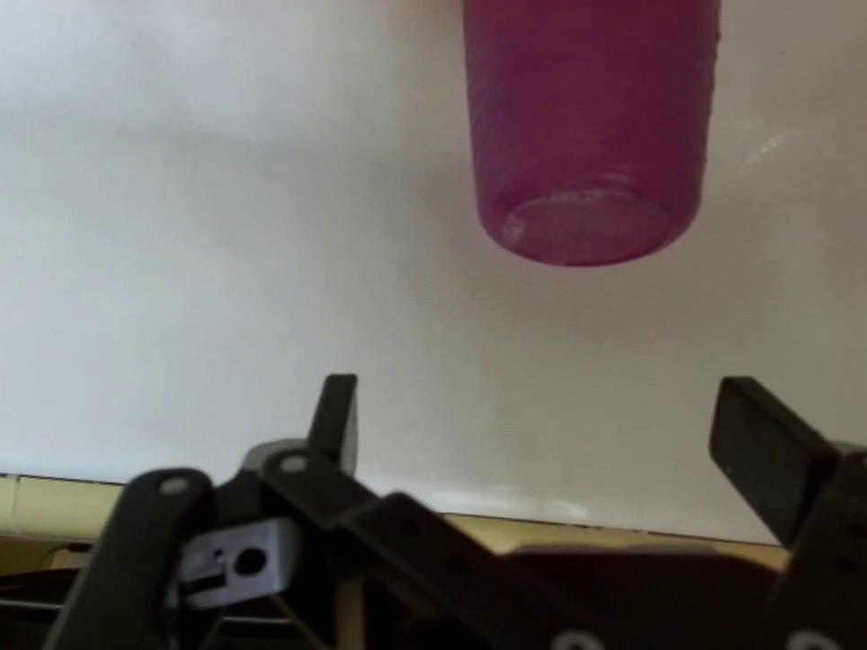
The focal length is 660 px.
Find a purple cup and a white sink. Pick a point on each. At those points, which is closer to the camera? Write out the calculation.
Purple cup: at (592, 131), depth ≈ 15.3 cm
White sink: at (97, 317), depth ≈ 23.4 cm
Compare the depths: 15.3 < 23.4
Answer: purple cup
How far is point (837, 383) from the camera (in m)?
0.256
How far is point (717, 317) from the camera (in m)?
0.263
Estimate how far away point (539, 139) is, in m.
0.159
